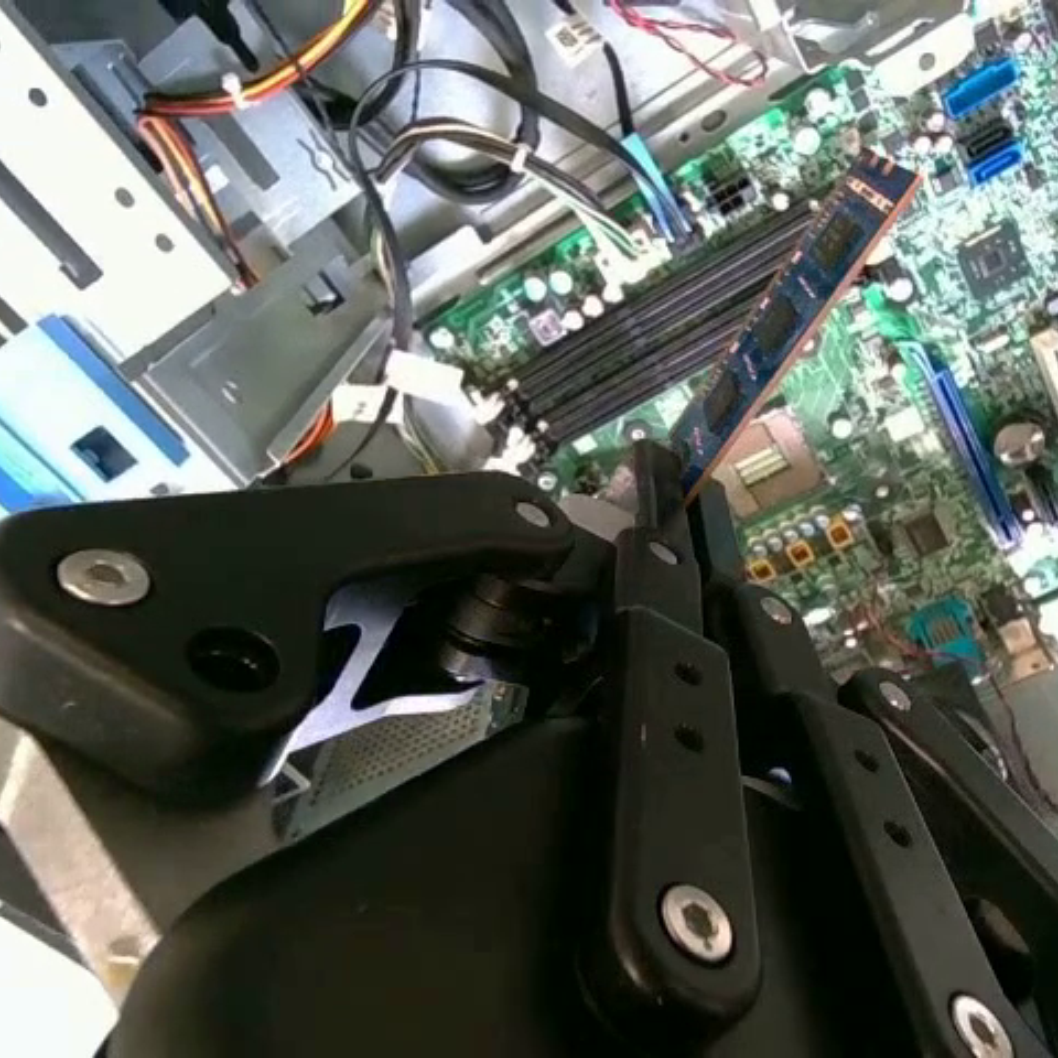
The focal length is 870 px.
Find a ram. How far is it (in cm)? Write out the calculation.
Pixel: (799, 309)
Opposite edges: (683, 471), (891, 164)
Apparent size = √((891 - 683)² + (471 - 164)²) = 371 px
Actual size ≈ 5.9 cm
Depth = focal length × actual size / apparent size = 870 × 5.9 / 371 = 13.8 cm
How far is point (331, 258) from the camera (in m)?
0.300
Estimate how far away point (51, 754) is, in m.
0.068
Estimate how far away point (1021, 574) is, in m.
0.388
